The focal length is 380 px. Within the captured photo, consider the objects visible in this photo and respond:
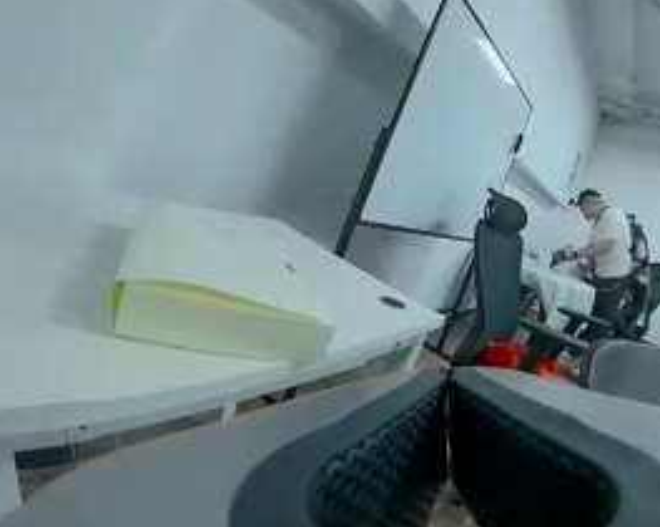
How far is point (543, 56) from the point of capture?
6.691ft

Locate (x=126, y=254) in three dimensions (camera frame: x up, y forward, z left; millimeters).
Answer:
(4, 443, 236)

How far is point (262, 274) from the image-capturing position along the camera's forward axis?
1.737 feet

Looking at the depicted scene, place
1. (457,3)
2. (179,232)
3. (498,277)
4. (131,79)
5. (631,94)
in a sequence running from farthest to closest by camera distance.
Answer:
(631,94) > (498,277) > (457,3) > (131,79) > (179,232)

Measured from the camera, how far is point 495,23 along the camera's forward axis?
4.936 feet

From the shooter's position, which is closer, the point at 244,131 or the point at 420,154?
the point at 244,131

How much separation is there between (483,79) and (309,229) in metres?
0.960

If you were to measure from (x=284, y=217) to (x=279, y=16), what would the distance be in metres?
0.685

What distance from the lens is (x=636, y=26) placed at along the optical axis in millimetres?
2216

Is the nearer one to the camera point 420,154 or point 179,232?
point 179,232

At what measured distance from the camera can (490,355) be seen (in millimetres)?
1448

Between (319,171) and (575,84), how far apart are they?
2.984m

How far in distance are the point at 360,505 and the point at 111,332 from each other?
1.291 feet

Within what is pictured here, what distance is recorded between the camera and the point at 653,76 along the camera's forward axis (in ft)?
9.235

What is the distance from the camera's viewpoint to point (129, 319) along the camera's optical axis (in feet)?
1.284

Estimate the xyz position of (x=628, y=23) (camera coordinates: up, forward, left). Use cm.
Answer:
(200.4, 210.9, -247.1)

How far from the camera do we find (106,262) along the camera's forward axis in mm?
523

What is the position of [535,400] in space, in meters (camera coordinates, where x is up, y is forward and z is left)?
(-0.036, 0.084, -0.048)

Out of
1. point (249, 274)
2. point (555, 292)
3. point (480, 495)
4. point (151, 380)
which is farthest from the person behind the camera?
point (555, 292)

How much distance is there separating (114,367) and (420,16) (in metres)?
1.383

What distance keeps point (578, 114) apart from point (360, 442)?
425.6 cm

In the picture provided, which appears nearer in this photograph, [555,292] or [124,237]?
[124,237]

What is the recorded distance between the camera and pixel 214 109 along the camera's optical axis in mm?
1035
